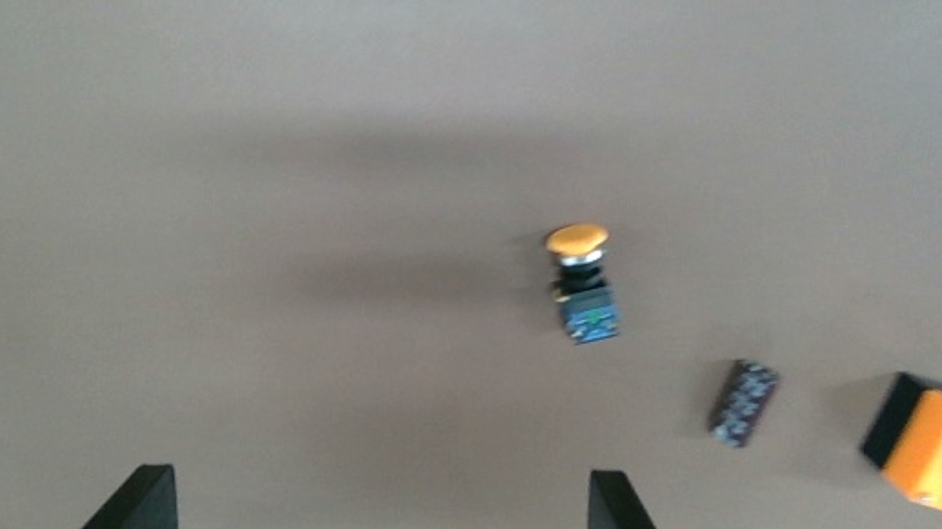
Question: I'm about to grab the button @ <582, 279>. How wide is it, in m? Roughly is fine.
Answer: The width of the button @ <582, 279> is 0.04 m.

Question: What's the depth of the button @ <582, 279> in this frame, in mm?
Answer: In camera coordinates, the button @ <582, 279> has a depth of 493 mm.

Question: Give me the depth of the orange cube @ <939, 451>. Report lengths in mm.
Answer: The depth of the orange cube @ <939, 451> is 496 mm.

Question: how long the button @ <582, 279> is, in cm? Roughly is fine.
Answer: The estimated length of the button @ <582, 279> is 9 cm.

